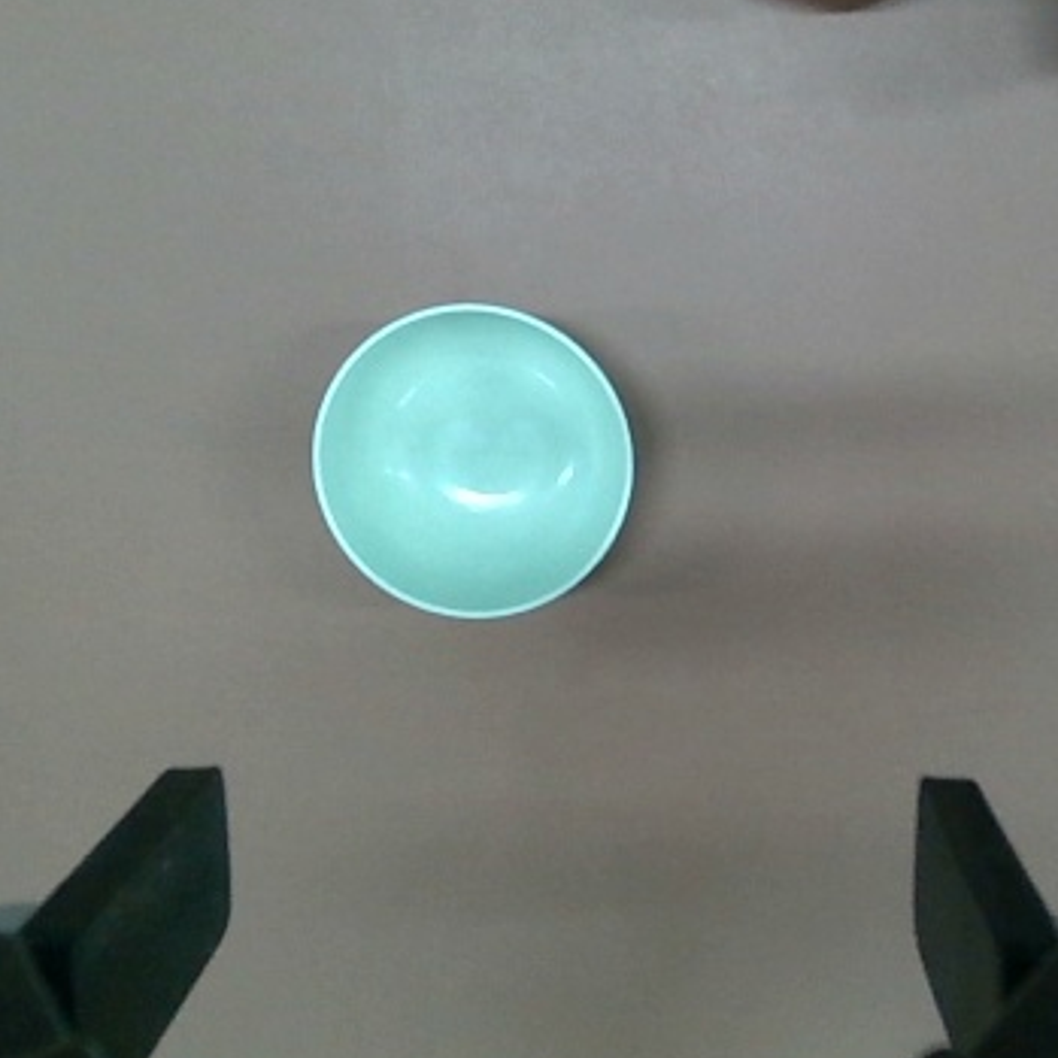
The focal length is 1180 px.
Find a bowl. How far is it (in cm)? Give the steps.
Location: (474, 438)
Edges: (313, 460), (632, 460)
Size in the image = 632 − 313 = 319 px
Real size ≈ 13.6 cm
Depth = focal length × real size ÷ size in the image = 1180 × 13.6 ÷ 319 = 50.3 cm
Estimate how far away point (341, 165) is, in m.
0.529
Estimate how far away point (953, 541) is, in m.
0.546
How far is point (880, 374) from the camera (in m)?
0.536
